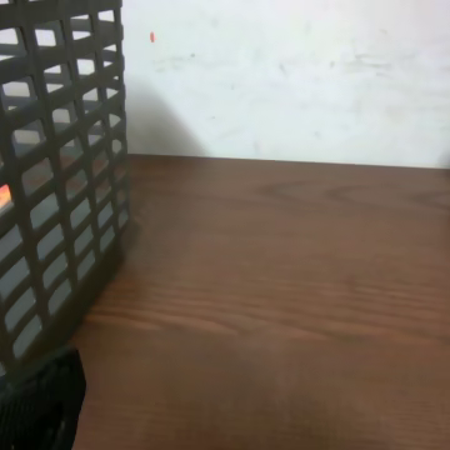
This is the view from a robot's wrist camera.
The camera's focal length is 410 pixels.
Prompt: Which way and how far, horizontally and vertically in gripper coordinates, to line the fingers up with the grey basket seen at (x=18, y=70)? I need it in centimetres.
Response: 13 cm left, then 5 cm up

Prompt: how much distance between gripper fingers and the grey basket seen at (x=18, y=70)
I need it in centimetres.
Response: 20 cm

